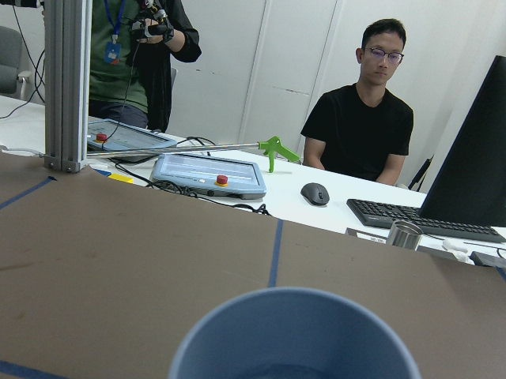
The mouse is roughly 8.8 centimeters across.
The distance from the camera to the mouse comes out to 103.4 centimeters.
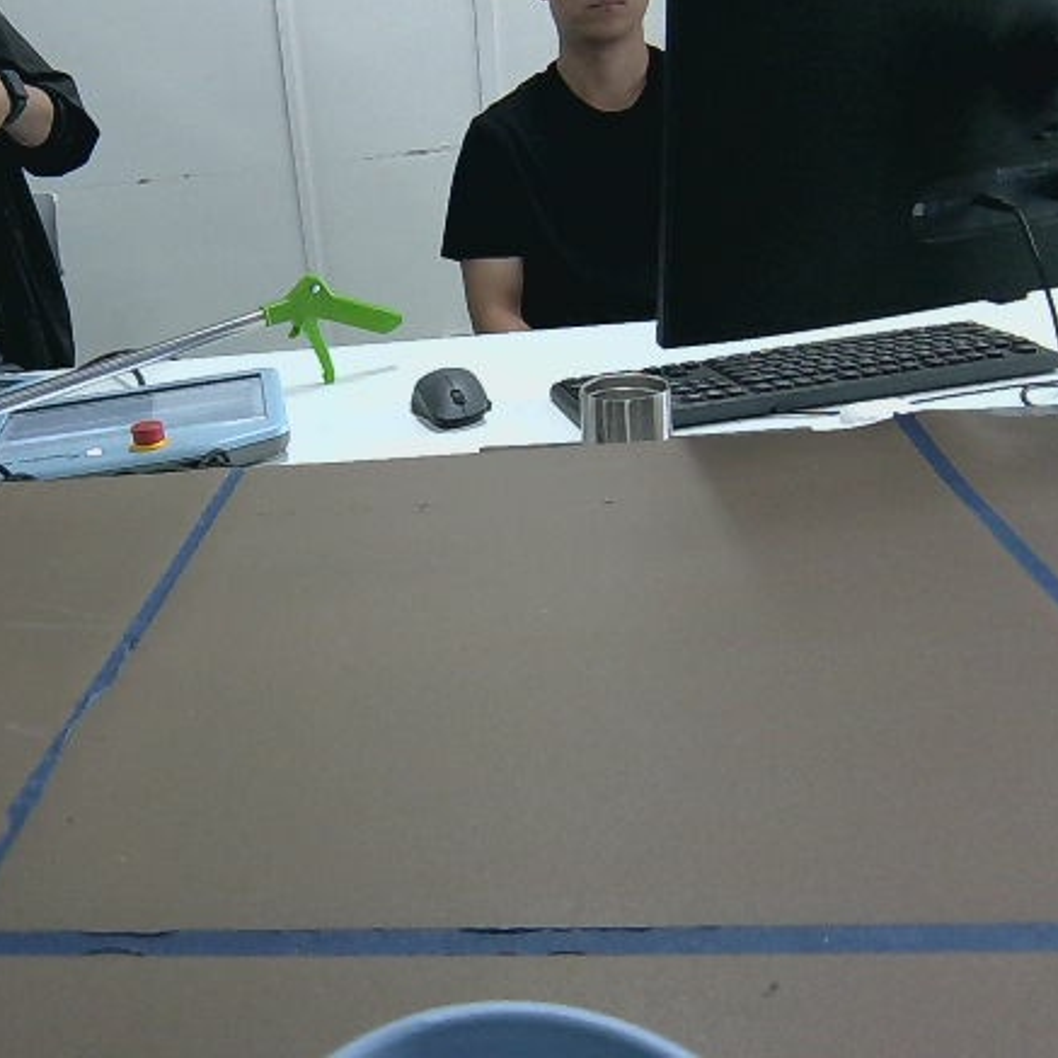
The distance from the camera to the cup at <623, 405> comes out to 70.5 centimeters.
